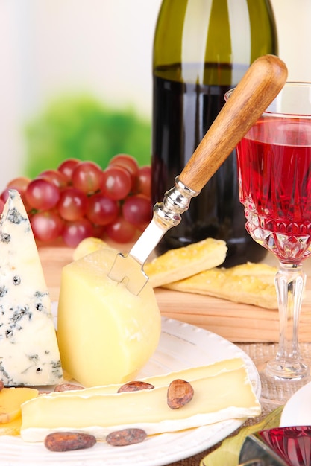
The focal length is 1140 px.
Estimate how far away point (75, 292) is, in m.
0.57
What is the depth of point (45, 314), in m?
0.57
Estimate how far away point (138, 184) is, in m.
0.79
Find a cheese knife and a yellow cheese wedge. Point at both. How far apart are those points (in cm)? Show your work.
Cheese knife: pixel (204, 162), depth ≈ 54.1 cm
Yellow cheese wedge: pixel (142, 409), depth ≈ 51.9 cm
Difference in the image plane ≈ 11.8 cm
Depth difference = 54.1 - 51.9 = 2.2 cm
Total distance = √(difference in the image plane² + depth difference²) = √(11.8² + 2.2²) = 12.0 cm
